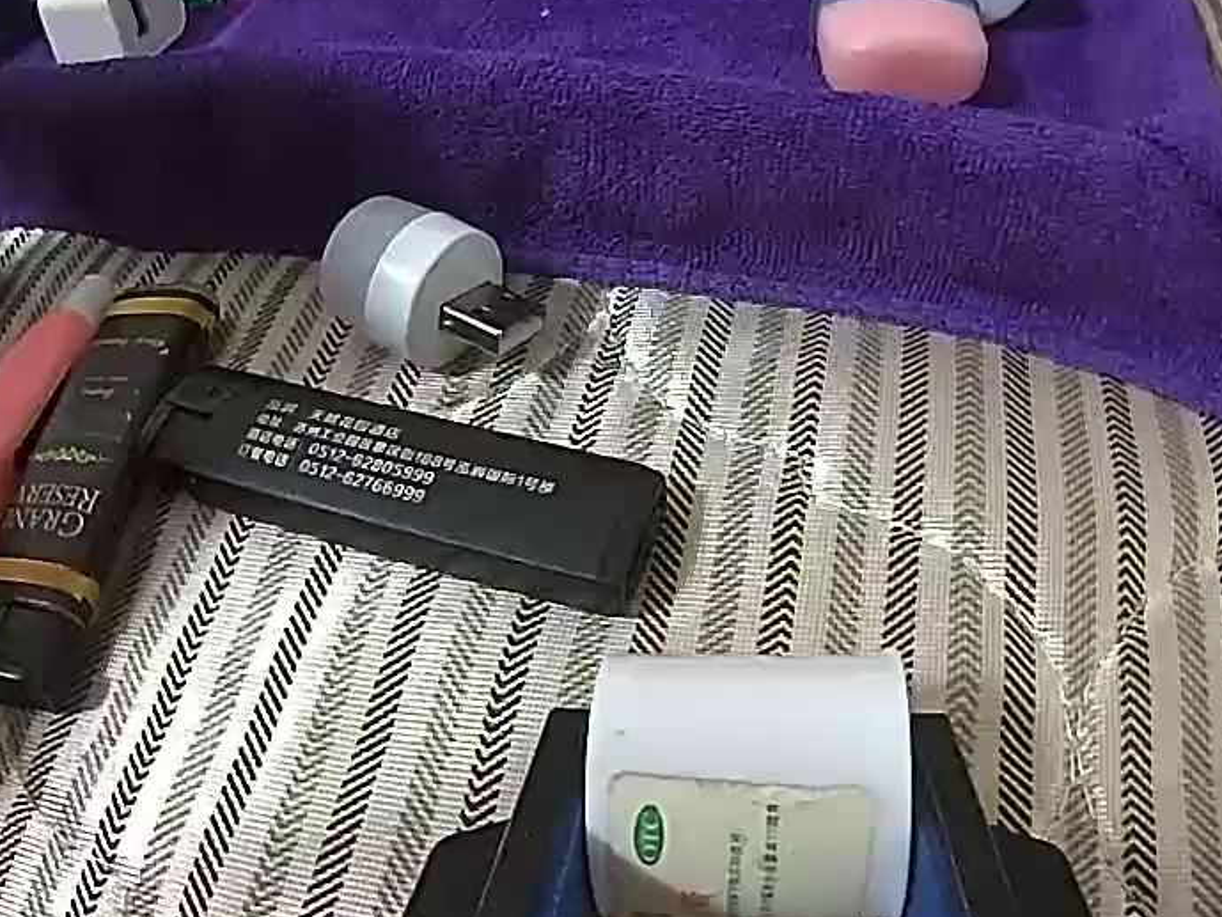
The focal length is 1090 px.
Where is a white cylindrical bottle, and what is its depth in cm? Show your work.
Location: (745, 790)
Opposite edges: (586, 790), (910, 790)
Span in pixels = 910 - 586 = 324 px
Real span ≈ 3.0 cm
Distance from the camera = focal length · real span / span in pixels = 1090 · 3.0 / 324 = 10.1 cm
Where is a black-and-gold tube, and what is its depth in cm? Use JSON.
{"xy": [68, 509], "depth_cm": 13.9}
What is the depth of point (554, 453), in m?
0.146
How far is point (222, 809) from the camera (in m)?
0.121
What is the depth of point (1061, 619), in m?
0.140
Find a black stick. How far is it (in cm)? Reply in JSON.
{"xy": [440, 492], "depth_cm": 14.1}
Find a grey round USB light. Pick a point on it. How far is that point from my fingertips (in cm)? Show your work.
Where the fingertips would meet: pixel (756, 775), depth ≈ 12.9 cm
Grey round USB light: pixel (423, 281), depth ≈ 15.4 cm
Ahead = object depth - fingertip depth = 15.4 - 12.9 = 2.5 cm
Right of the fingertips ≈ -4.9 cm
Down from the fingertips ≈ -6.5 cm
Total distance = √(ahead² + right² + down²) = √(2.5² + (-4.9)² + (-6.5)²) = 8.5 cm
